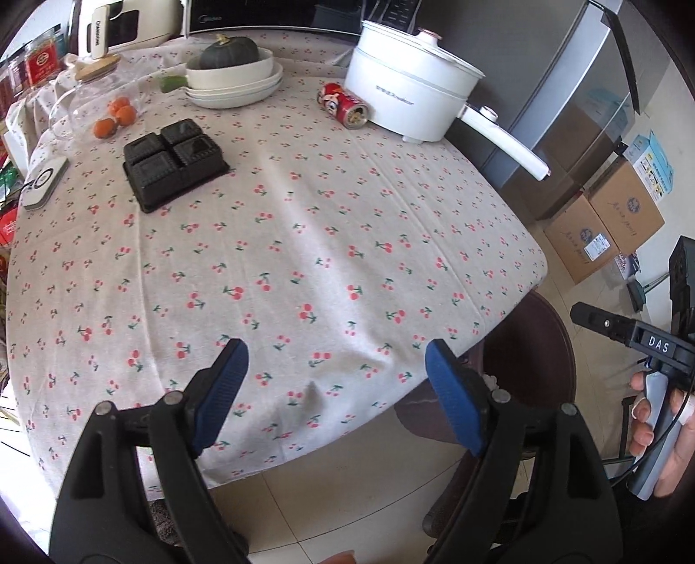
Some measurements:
Between the point at (422, 318) and the point at (238, 60), what's the distance in inches?

~17.3 inches

Between the point at (354, 131) and the point at (300, 365), what's the distance in inches?

~13.9 inches

Between the point at (341, 466) and the point at (546, 146), what's the distance in inches?

~31.1 inches

How far off is the point at (422, 318) from whoever took this picture in inches?

~9.0 inches

Next: the point at (546, 146) or the point at (316, 303), which is closer to the camera?

the point at (316, 303)

Estimate the distance between the camera and the point at (300, 365). (Unit: inches)

~7.8 inches

Estimate how far from the lens the point at (341, 466) is. (Unit: inches)

~16.3 inches

